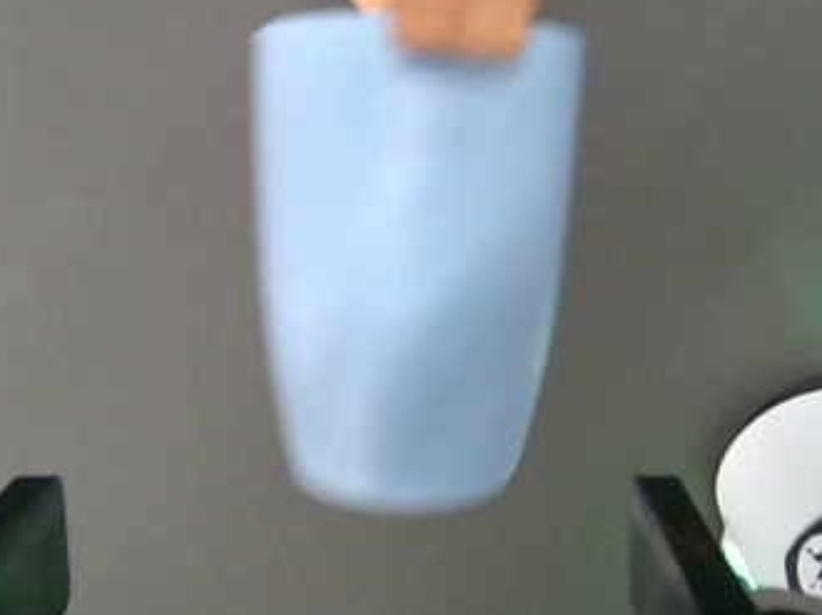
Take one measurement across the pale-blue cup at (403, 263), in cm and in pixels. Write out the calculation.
Physical size ≈ 6.9 cm
Endpoints: (259, 255), (558, 273)
Size in the image = √((558 − 259)² + (273 − 255)²) = 300 px
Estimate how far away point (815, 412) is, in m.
0.59
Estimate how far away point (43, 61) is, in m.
0.52
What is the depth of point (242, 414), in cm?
62.0
